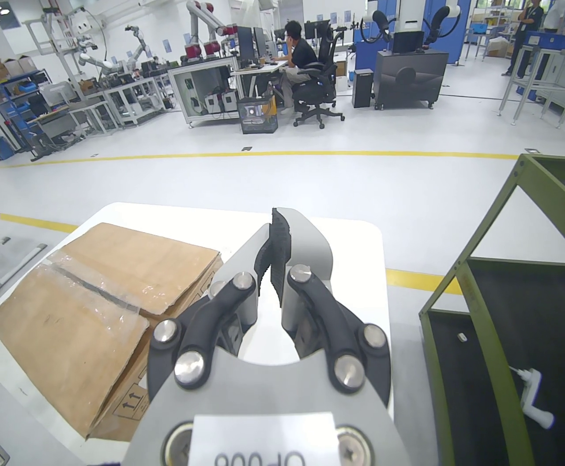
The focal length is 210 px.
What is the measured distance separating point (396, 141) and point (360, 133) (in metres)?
0.421

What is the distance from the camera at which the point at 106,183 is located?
2.417m

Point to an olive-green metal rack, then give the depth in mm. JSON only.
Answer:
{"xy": [495, 287], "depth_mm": 527}

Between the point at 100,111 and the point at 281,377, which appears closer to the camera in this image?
the point at 281,377

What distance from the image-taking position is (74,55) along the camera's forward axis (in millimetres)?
3818

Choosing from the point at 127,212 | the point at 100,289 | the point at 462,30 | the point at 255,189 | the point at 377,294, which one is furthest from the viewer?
the point at 462,30

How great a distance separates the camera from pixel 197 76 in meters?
3.077

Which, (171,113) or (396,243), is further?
(171,113)

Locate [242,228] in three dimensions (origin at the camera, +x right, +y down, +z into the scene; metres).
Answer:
(-0.091, 0.003, 0.606)

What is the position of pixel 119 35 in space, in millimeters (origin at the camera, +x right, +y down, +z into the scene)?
(-3786, -4787, 4764)

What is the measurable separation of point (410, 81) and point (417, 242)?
8.369 feet

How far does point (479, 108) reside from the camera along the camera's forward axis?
256.3cm

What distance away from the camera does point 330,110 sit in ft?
10.001

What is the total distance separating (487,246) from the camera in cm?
110.7

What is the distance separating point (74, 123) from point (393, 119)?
18.721ft

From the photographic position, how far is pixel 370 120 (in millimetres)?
2638

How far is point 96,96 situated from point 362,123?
4.944m

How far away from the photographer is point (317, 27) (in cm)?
271.7

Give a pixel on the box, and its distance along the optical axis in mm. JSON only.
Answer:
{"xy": [80, 304], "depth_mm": 282}
